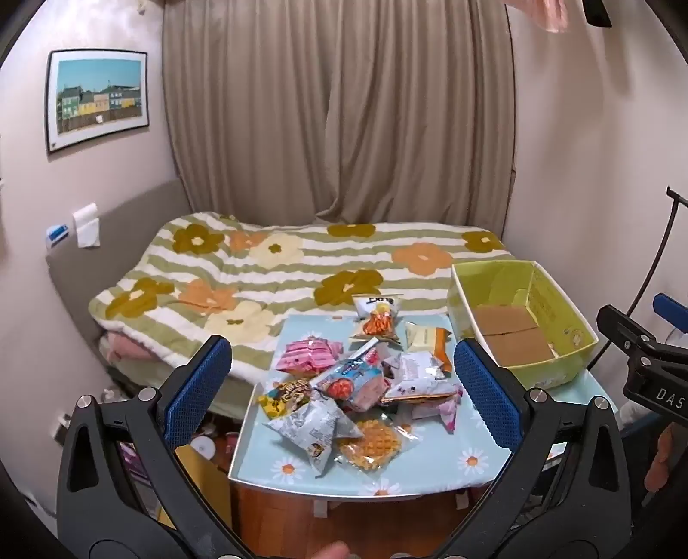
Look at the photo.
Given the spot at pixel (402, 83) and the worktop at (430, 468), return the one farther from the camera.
the spot at pixel (402, 83)
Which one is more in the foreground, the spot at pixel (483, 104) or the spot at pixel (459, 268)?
the spot at pixel (459, 268)
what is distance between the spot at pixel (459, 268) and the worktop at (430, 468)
about 0.43 m
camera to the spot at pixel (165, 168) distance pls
about 1.37 m
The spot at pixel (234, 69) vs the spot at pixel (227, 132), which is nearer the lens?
the spot at pixel (234, 69)
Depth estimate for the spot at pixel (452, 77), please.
about 1.16 m
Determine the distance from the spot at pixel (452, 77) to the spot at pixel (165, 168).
about 1.87 m
